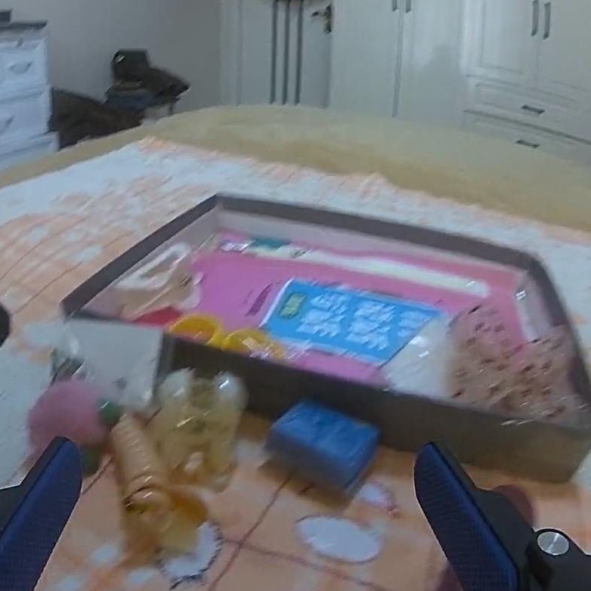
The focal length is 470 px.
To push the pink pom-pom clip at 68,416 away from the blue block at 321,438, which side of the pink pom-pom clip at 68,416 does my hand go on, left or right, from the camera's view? right
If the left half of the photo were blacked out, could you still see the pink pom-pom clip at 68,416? no
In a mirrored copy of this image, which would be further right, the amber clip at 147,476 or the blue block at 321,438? the amber clip
